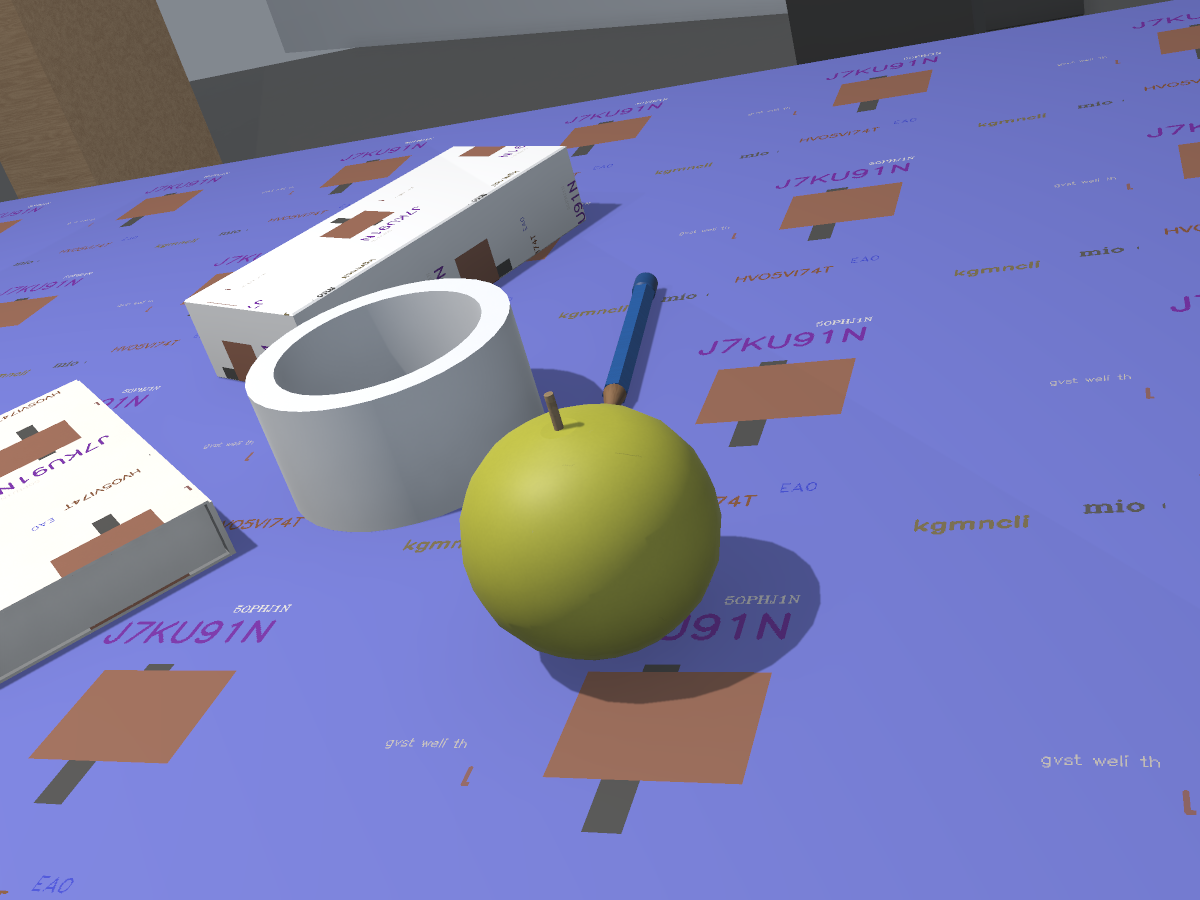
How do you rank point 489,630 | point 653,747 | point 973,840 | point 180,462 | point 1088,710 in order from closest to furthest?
point 973,840
point 1088,710
point 653,747
point 489,630
point 180,462

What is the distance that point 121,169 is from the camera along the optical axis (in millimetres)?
3096

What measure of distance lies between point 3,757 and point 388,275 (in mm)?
258

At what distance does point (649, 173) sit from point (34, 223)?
50.4 cm

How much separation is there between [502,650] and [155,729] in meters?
0.10

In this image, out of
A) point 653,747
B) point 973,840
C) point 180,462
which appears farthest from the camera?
point 180,462

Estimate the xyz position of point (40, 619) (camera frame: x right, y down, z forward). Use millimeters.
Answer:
(-181, 55, 424)

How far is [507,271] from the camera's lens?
2.027 ft

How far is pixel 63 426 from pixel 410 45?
4.91 m

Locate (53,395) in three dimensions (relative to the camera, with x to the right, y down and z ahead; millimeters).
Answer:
(-237, -24, 567)

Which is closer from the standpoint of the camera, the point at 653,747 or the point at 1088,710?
the point at 1088,710

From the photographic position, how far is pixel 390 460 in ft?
1.41

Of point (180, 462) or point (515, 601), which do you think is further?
point (180, 462)

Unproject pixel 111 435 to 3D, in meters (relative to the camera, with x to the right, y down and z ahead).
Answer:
(-0.191, -0.006, 0.513)

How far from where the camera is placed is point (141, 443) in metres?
0.50

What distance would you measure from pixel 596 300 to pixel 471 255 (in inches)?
2.79

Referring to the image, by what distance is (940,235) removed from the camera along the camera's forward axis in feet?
1.75

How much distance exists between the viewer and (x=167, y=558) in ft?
1.45

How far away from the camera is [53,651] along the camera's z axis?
427 millimetres

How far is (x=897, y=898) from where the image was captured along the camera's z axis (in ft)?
0.87

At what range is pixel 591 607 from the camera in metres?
0.32

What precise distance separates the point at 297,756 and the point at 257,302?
10.07 inches

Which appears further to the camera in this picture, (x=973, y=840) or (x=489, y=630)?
(x=489, y=630)
